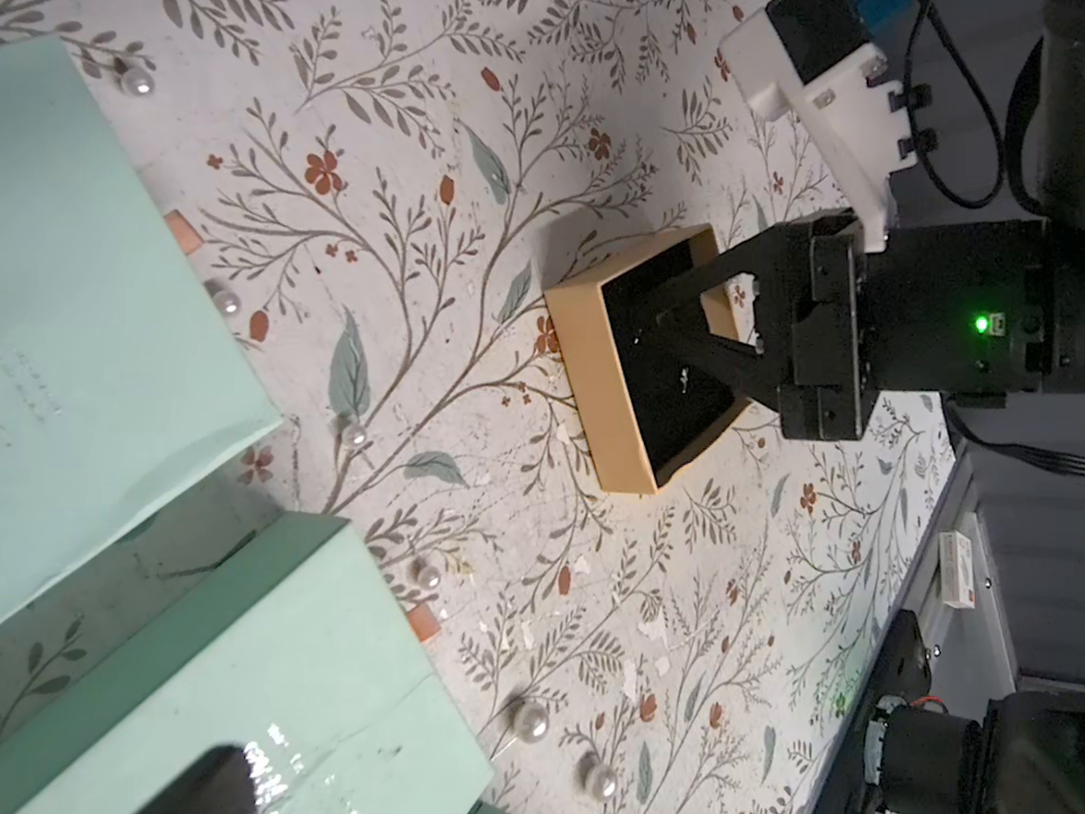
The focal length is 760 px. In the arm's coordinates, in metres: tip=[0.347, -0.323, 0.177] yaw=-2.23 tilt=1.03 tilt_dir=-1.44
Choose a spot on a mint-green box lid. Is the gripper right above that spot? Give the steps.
Mint-green box lid: at (281, 663)
Going straight down, the gripper lands at: (211, 657)
Error right in the image ≈ 0.017 m
Error up in the image ≈ -0.004 m
Image right, in the arm's axes = (cos(yaw), sin(yaw)) = (cos(-2.23), sin(-2.23)) = (-0.612, -0.790)
Image up, in the arm's axes = (-sin(yaw), cos(yaw)) = (0.790, -0.612)
Move = error right × image right + error up × image up = 0.017 × (-0.612, -0.790) + (-0.004) × (0.790, -0.612) = (-0.014, -0.011) m
Target = tip + move = (0.347, -0.323) + (-0.014, -0.011) = (0.333, -0.334) m
Length of the move = √((-0.014)² + (-0.011)²) = 0.018 m
Lined up (within 0.02 m)? 0.018 < 0.02, so yes
